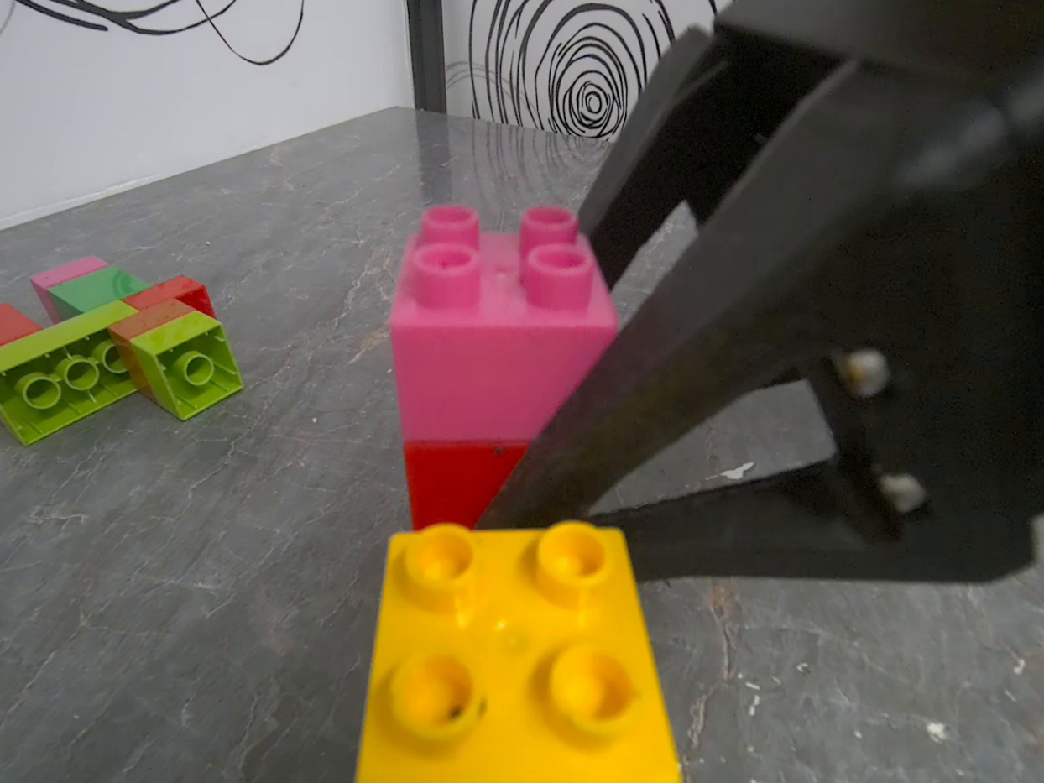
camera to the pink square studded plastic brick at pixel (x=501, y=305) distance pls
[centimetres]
Approx. 8.1 centimetres

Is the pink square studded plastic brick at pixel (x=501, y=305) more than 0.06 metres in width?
No

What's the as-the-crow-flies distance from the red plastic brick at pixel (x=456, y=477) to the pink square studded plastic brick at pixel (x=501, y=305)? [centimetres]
Approx. 2.7 centimetres

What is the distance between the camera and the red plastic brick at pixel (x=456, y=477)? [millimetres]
Approx. 93 millimetres

